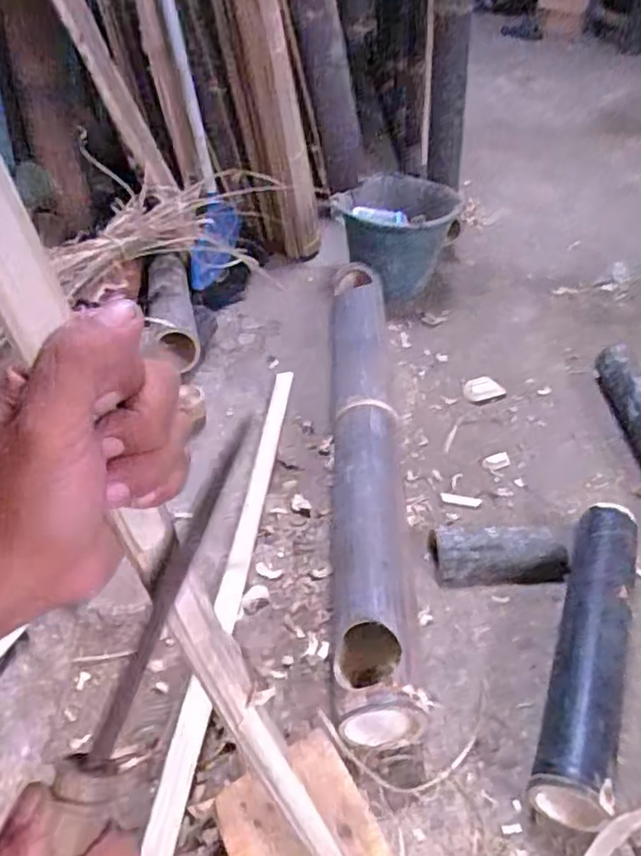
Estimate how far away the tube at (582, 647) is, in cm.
70.5
